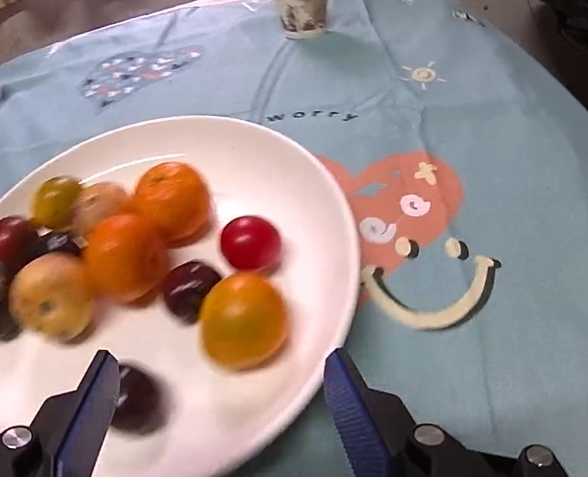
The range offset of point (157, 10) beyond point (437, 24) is 56 cm.
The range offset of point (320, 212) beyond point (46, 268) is 4 cm.
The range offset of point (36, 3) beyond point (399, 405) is 78 cm.
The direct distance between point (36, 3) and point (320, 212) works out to 122 cm.
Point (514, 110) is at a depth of 28 cm.
